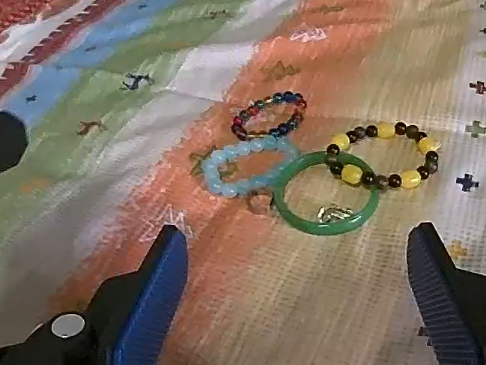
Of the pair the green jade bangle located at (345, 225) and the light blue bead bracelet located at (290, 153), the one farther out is the light blue bead bracelet.
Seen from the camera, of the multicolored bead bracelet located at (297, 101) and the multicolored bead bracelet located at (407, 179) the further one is the multicolored bead bracelet located at (297, 101).
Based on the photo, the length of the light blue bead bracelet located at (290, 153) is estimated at 2.9 inches.
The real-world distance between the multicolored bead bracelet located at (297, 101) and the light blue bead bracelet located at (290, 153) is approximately 2.7 inches.
